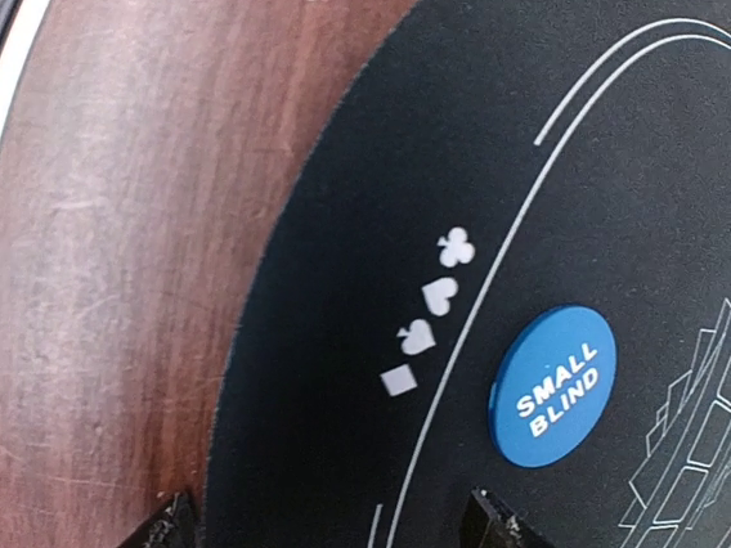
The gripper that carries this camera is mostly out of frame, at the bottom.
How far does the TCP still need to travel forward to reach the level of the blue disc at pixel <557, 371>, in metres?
0.027 metres

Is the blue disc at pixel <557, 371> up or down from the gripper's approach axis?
Up

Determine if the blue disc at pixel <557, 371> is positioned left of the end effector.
No

